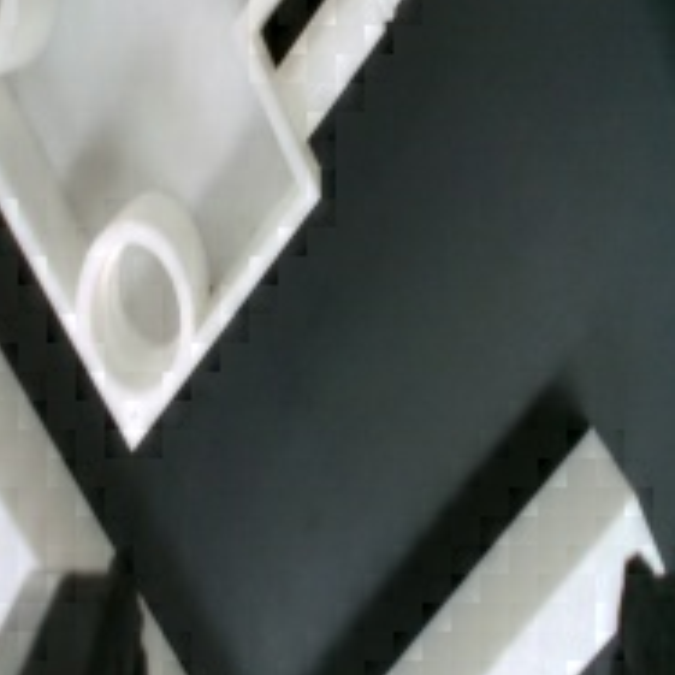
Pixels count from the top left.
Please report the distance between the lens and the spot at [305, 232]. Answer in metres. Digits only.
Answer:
0.189
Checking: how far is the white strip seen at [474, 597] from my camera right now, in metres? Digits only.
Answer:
0.206
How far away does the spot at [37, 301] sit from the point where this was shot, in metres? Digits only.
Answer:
0.190
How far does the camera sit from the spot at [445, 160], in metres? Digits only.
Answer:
0.187
